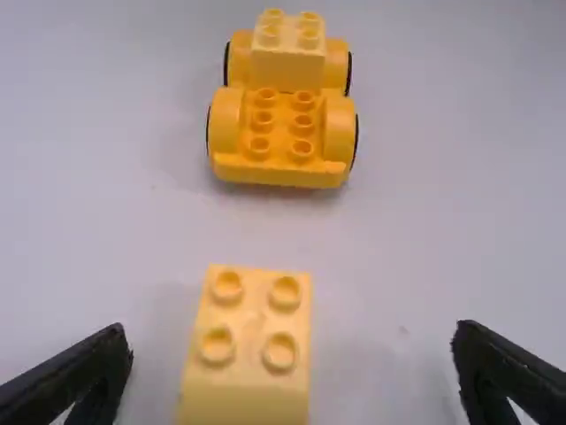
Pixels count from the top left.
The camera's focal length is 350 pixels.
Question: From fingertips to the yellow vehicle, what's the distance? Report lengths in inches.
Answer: I estimate 3.4 inches.

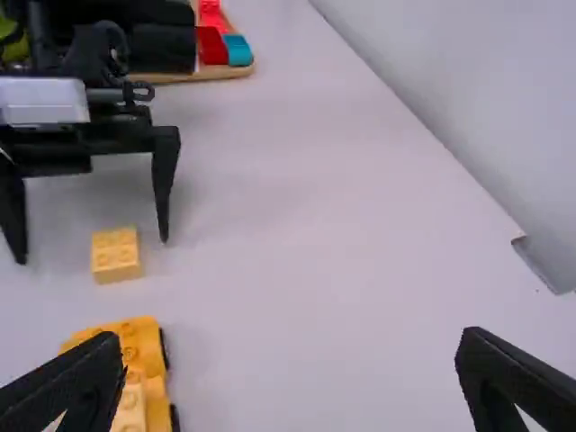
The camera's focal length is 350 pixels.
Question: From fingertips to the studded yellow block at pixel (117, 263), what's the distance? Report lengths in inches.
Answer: I estimate 8.0 inches.

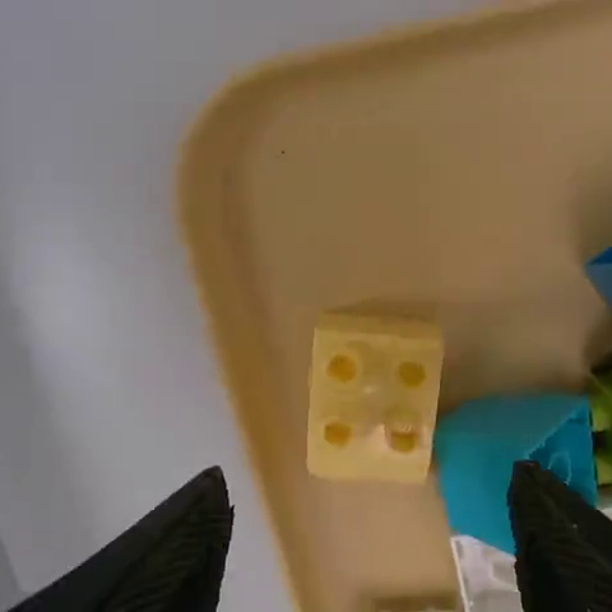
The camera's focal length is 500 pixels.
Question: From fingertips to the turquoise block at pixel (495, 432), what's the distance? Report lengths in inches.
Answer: I estimate 1.9 inches.

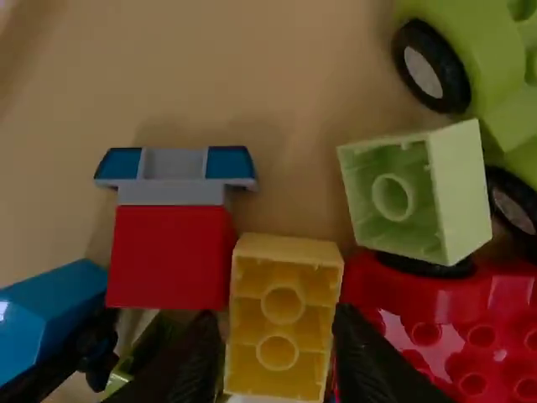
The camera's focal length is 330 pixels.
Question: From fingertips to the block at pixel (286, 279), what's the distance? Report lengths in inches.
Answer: I estimate 0.6 inches.

